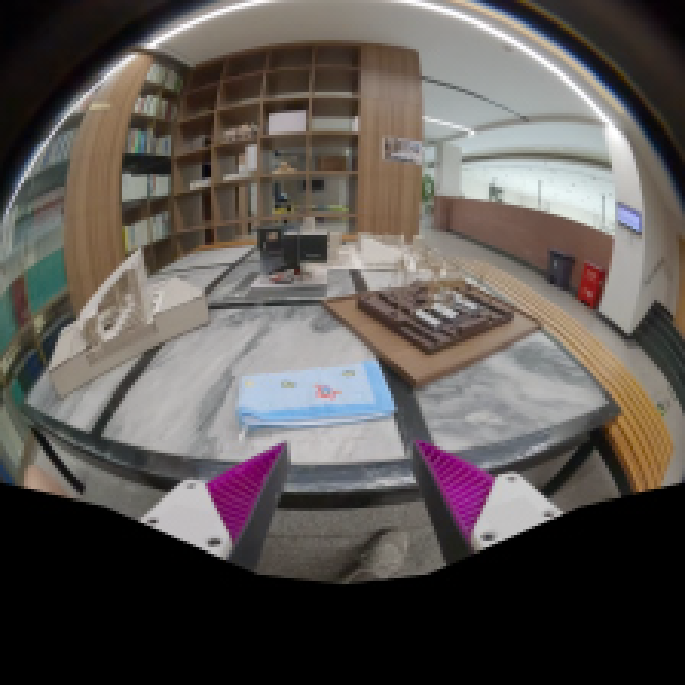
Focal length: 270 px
Query: What's the range from the camera to the folded light-blue towel, in cm? Digits only.
Result: 44.4
Query: Is the camera closer to the grey table at <185, 383> than to point <292, 120>?
Result: Yep.
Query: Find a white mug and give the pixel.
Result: No white mug in this image.
Query: What's the camera's distance to the brown board at <438, 316>, in cm? Digits only.
Result: 65.2
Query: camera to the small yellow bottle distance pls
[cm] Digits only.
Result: Not in this picture.
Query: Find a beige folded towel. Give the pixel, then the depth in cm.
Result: No beige folded towel in view.
